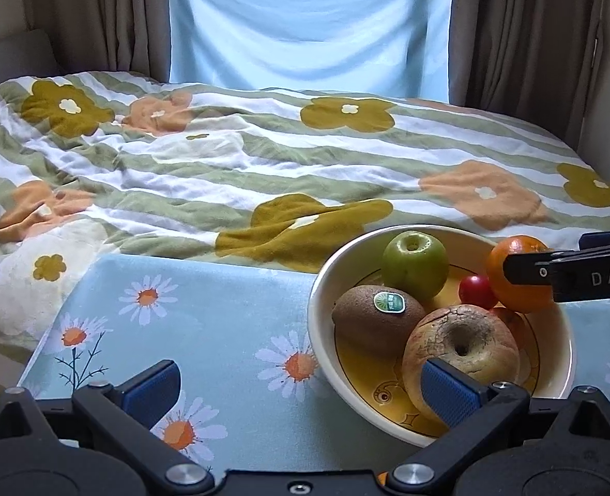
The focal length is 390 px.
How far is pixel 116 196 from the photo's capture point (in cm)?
79.5

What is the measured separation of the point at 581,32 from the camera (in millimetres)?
947

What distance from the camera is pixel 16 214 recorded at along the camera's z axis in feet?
2.304

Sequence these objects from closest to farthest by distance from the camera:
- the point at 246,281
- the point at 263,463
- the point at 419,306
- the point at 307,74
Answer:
the point at 263,463
the point at 419,306
the point at 246,281
the point at 307,74

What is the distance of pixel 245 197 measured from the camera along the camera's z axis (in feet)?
2.497

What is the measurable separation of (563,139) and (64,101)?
1737mm

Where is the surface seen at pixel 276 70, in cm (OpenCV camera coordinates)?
(-11.2, -71.6, 143.0)

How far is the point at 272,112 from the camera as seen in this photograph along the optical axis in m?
1.039

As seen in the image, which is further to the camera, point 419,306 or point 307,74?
point 307,74

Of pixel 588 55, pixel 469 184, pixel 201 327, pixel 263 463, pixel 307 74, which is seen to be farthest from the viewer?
pixel 307 74

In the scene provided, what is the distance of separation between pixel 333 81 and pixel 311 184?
0.840m

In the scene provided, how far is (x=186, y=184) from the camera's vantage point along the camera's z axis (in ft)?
2.630

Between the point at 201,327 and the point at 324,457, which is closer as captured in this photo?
the point at 324,457

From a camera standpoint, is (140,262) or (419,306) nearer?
(419,306)

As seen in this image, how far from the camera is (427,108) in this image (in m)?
1.071

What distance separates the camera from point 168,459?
0.204 feet

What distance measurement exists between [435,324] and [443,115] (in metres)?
0.992

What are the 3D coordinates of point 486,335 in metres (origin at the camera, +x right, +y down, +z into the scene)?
(0.101, 0.047, 0.193)

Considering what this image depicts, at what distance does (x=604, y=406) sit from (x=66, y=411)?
0.141m

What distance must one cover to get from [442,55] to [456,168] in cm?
78.1

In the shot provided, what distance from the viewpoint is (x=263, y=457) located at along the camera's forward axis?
0.208 metres

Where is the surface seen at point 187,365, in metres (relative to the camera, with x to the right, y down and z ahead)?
(-0.084, 0.083, 0.258)

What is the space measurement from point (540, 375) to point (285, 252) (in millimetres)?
436
